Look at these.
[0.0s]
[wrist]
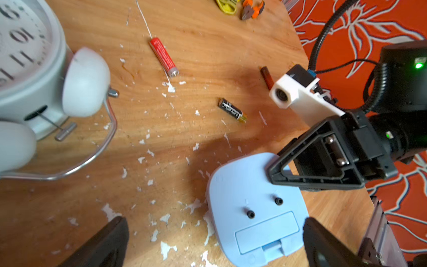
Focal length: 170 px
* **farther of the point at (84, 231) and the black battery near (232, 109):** The black battery near (232, 109).
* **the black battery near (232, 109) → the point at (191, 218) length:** 5.7 inches.
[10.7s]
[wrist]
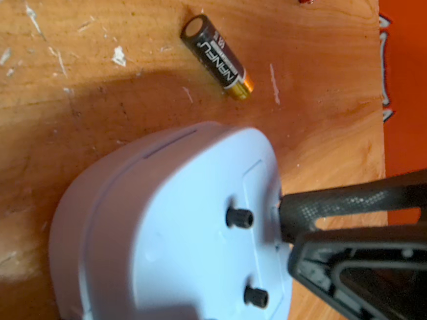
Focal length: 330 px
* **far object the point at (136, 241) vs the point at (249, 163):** The point at (249, 163).
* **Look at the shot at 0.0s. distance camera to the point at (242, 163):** 6.8 inches.
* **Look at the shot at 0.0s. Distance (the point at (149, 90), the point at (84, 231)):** 5.3 inches.
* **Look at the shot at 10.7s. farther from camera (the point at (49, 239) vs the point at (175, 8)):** The point at (175, 8).
